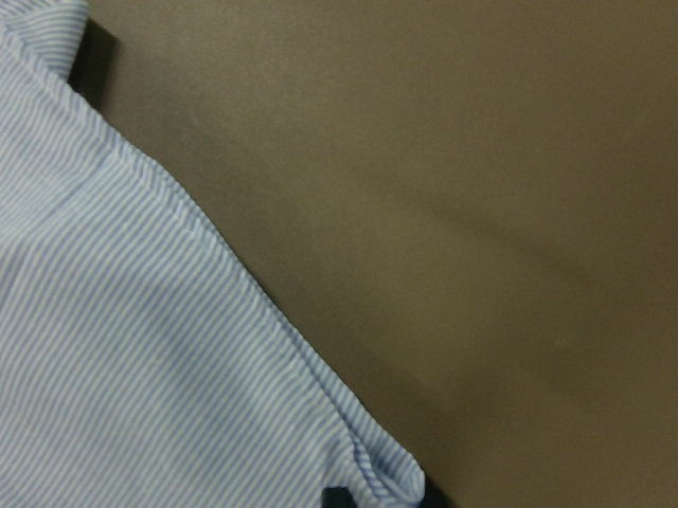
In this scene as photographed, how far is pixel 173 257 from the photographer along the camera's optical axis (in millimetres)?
155

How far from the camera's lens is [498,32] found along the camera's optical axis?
16.2cm

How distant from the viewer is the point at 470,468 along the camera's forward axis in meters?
0.152

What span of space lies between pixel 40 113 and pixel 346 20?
0.357 feet

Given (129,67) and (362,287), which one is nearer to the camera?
(362,287)

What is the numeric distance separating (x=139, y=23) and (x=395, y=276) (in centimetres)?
13.4

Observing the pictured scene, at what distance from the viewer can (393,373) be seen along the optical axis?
0.157 meters

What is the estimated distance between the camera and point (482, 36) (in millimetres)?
163

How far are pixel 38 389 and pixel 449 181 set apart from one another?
0.149 metres

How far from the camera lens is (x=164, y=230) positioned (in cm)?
15.7

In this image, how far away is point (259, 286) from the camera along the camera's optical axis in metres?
0.167

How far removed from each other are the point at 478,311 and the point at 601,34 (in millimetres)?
98

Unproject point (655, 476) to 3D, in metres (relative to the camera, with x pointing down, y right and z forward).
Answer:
(0.066, 0.093, 0.144)

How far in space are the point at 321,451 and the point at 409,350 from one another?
4.1cm

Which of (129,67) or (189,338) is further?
(129,67)

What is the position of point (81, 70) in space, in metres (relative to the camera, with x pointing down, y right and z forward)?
(-0.069, -0.098, 0.185)

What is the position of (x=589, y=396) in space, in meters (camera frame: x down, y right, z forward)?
(0.044, 0.076, 0.148)

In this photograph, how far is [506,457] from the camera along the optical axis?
0.150 metres

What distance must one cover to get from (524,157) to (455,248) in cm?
3.7

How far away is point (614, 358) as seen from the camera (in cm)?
14.8

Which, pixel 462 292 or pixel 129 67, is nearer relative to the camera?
pixel 462 292
